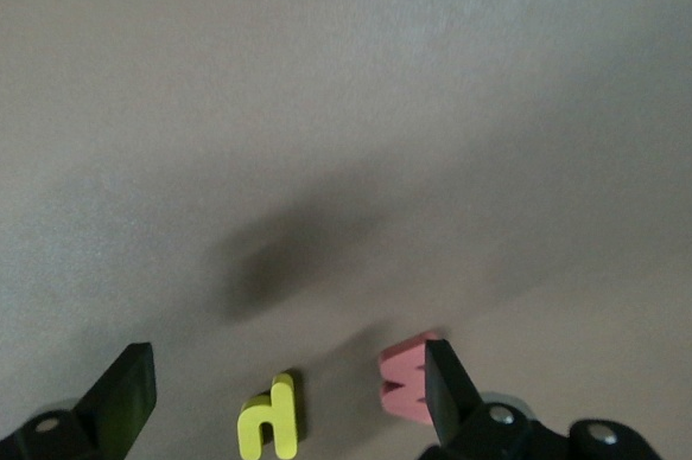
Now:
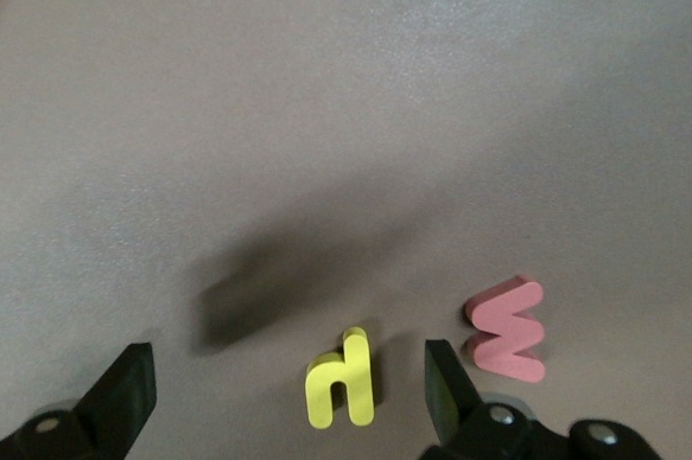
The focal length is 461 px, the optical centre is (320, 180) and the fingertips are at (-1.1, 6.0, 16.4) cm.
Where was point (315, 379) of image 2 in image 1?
[246, 419]
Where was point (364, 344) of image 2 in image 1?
[289, 391]
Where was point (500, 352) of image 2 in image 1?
[404, 399]
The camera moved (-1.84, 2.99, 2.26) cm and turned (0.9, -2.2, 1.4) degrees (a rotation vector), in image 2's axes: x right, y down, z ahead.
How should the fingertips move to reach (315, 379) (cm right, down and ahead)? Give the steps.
Same point in image 1: (246, 419)
Lens distortion: small
Without the rotation = (246, 419) rotated by (-0.9, 2.2, -1.4) degrees = (269, 429)
Shift in y = 429 - 379 = 50 px
Pixels from centre = 429 - 180 = 249 px
Depth = (focal length * move down - pixels from centre * move ahead) / shift = (461 * 2.99 - 249 * 2.26) / 50 = (1378.39 - 562.74) / 50 = 815.65 / 50 = 16.3 cm
Right of the camera = (x - centre x) * depth / focal length = (315 - 320) * 16.3 / 461 = -0.2 cm
Down from the camera = (y - centre y) * depth / focal length = (379 - 180) * 16.3 / 461 = 7.0 cm
From the fingertips = (right, down, depth) - fingertips = (-0.2, 7.0, 16.3) - (-1.1, 6.0, 16.4) = (0.9, 1.0, -0.1) cm
Would closing now pinch that exact spot? maybe
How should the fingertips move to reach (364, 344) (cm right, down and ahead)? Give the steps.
Same point in image 1: (289, 391)
Lens distortion: small
Without the rotation = (289, 391) rotated by (-0.9, 2.2, -1.4) degrees = (312, 400)
Shift in y = 400 - 344 = 56 px
Pixels from centre = 400 - 180 = 220 px
Depth = (focal length * move down - pixels from centre * move ahead) / shift = (461 * 2.99 - 220 * 2.26) / 56 = (1378.39 - 497.2) / 56 = 881.19 / 56 = 15.7 cm
Right of the camera = (x - centre x) * depth / focal length = (364 - 320) * 15.7 / 461 = 1.5 cm
Down from the camera = (y - centre y) * depth / focal length = (344 - 180) * 15.7 / 461 = 5.6 cm
From the fingertips = (right, down, depth) - fingertips = (1.5, 5.6, 15.7) - (-1.1, 6.0, 16.4) = (2.6, -0.4, -0.7) cm
Would closing now pinch that exact spot? maybe
